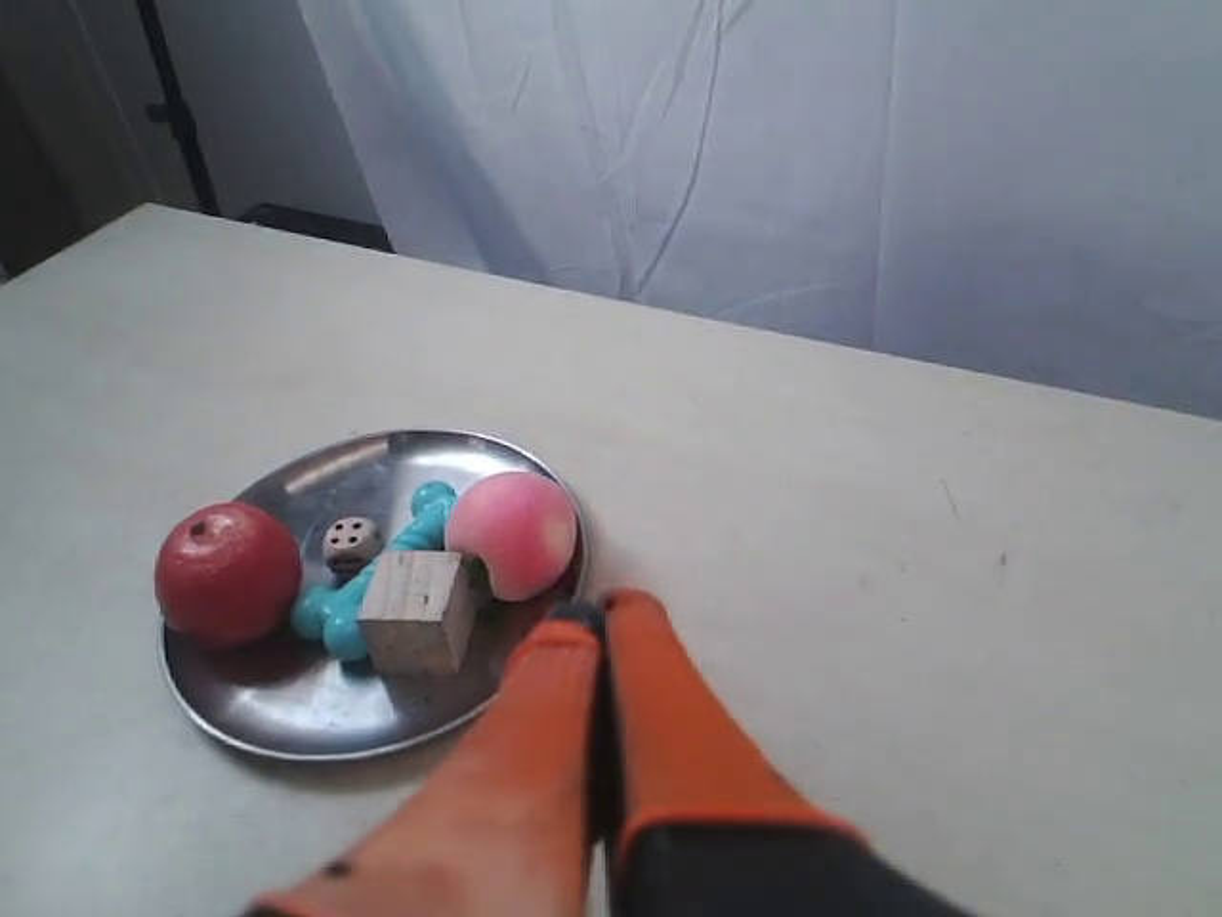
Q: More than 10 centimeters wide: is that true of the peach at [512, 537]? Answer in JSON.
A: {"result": false}
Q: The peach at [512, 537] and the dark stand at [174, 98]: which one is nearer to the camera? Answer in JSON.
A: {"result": "peach"}
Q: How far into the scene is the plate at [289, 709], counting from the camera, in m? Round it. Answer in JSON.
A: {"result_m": 0.53}
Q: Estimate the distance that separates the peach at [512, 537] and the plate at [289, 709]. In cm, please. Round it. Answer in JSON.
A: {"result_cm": 15}
